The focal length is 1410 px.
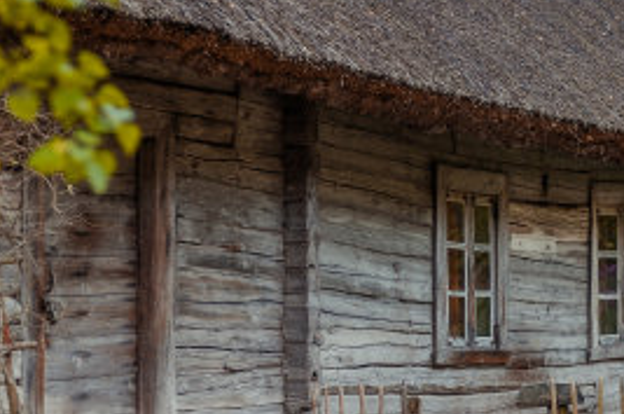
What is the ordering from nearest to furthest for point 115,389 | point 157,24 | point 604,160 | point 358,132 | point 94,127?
point 94,127
point 157,24
point 115,389
point 358,132
point 604,160

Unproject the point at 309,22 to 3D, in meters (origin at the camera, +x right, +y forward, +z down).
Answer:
(-0.01, 7.72, -1.01)

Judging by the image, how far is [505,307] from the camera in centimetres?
1080

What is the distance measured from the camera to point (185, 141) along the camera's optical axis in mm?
7983

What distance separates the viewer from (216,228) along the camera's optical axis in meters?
8.23

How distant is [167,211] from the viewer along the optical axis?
7.87 meters

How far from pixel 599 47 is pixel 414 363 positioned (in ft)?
10.1

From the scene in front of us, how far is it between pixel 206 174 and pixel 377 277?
1886 mm

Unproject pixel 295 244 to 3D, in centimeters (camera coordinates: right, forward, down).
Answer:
(-10, 871, 23)

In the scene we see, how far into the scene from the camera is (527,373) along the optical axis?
1101 centimetres

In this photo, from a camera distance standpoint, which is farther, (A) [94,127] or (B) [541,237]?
(B) [541,237]

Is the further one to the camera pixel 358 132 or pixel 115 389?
pixel 358 132

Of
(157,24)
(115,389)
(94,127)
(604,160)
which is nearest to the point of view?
(94,127)

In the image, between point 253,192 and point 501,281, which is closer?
point 253,192

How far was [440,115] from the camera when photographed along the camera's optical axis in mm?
8856

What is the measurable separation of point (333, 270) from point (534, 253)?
8.82 feet

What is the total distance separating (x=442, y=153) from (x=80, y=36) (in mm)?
4146

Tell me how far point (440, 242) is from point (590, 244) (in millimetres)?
2201

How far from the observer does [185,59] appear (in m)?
7.13

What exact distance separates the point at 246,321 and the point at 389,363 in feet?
5.21

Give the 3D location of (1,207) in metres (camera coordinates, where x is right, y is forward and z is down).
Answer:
(-1.44, 6.61, 0.00)

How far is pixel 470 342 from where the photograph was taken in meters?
10.6

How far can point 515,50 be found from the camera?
9832 mm
